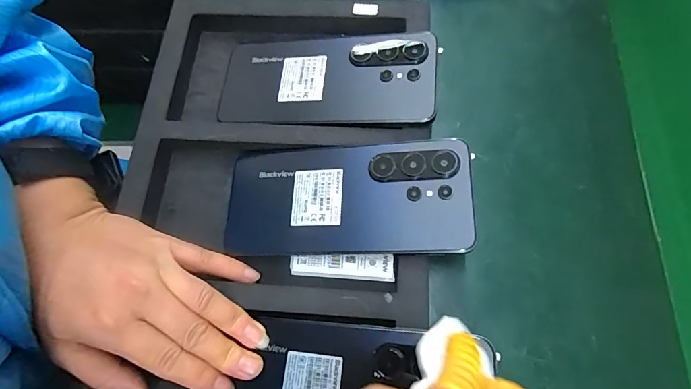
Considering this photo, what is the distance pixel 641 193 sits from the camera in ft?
0.909

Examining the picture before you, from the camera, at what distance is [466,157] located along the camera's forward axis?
24.6 cm

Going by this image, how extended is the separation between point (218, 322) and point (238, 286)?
26 millimetres

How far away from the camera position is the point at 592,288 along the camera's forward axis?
25.3 centimetres

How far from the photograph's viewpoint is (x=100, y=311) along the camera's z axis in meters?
0.202

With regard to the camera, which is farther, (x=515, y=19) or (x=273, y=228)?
(x=515, y=19)

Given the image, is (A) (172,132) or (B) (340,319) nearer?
(B) (340,319)

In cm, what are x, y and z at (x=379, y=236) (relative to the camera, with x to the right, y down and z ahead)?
(2.2, 2.7, 24.1)

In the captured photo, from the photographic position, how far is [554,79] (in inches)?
12.34

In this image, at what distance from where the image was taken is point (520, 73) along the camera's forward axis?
316 mm

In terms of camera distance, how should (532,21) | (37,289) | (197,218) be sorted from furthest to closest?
(532,21) > (197,218) > (37,289)

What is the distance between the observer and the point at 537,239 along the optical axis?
0.878ft

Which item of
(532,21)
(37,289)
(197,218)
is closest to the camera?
(37,289)

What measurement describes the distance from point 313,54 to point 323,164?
3.80 inches

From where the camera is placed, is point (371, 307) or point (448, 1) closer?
point (371, 307)

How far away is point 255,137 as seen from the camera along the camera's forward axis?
280 mm

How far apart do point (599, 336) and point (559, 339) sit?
2.6 centimetres

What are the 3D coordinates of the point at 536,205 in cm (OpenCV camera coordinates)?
(14.1, 0.8, 27.6)

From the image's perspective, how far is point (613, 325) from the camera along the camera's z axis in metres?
0.245

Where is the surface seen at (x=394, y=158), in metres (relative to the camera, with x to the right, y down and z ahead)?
(0.033, -0.025, 0.254)

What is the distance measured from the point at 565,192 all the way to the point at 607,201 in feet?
0.098

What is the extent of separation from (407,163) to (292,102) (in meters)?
0.103

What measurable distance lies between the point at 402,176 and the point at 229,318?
14.1 centimetres
